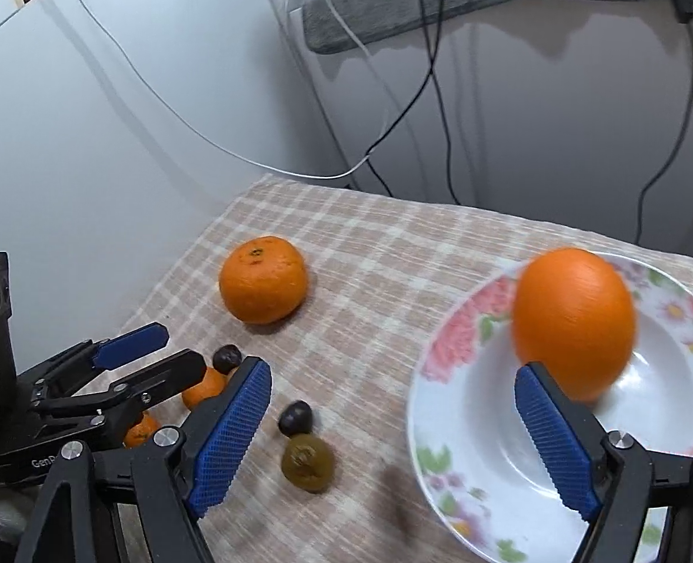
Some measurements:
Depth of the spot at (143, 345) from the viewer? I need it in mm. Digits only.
226
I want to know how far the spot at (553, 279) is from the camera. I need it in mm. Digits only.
143
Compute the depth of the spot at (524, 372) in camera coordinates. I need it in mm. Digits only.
102
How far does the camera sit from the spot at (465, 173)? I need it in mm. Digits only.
465
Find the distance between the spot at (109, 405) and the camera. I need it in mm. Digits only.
132
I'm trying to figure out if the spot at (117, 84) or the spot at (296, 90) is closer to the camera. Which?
spot at (117, 84)
